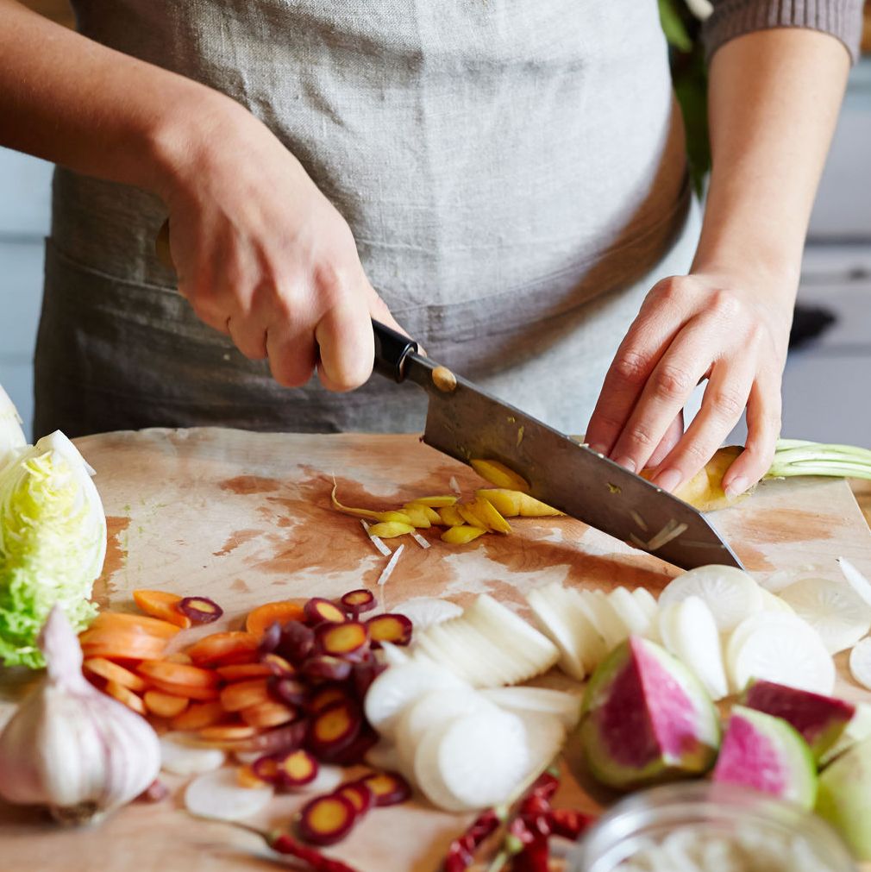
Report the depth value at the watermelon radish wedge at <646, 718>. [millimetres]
596 mm
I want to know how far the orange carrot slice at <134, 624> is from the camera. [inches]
26.5 in
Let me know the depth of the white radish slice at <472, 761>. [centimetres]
60.0 cm
